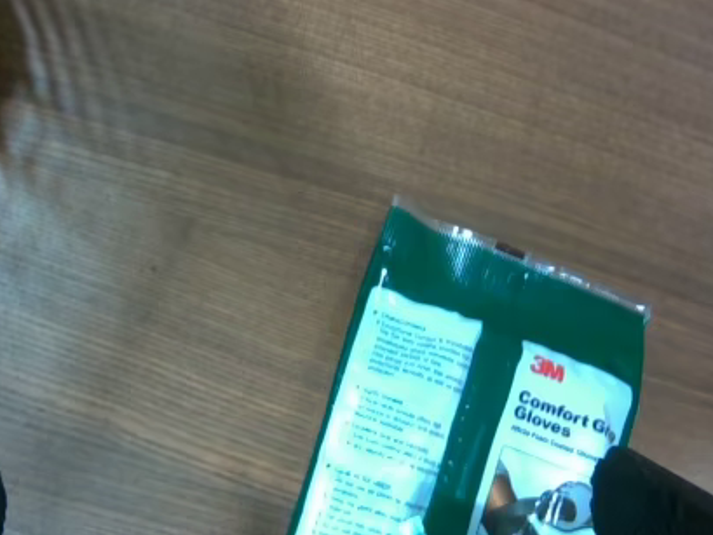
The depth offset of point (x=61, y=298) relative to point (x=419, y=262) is -3.6 centimetres.
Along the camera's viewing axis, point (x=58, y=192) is 24.1 centimetres out.
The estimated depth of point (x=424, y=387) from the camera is 23.9 centimetres.
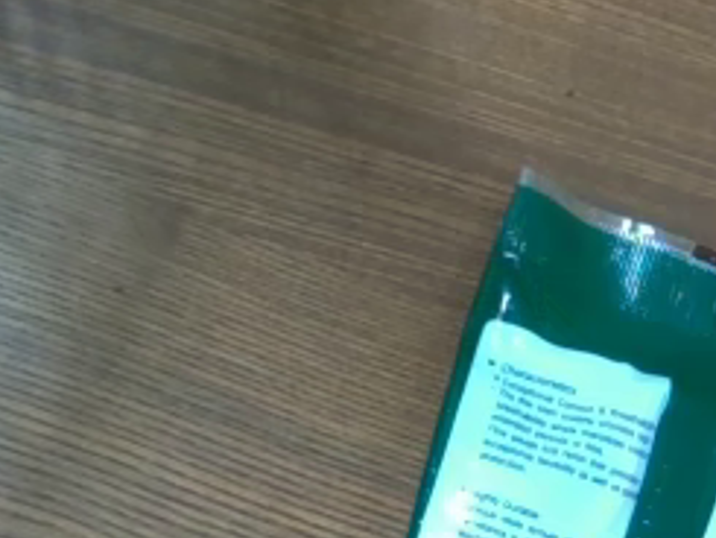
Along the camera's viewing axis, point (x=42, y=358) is 24.5 centimetres out.
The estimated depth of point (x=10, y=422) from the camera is 24.0 centimetres.
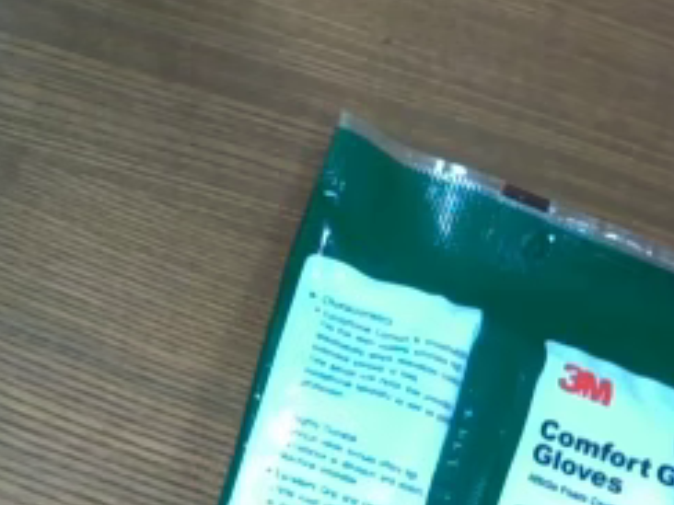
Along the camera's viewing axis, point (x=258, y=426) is 23.3 centimetres out.
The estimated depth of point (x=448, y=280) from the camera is 26.3 centimetres.
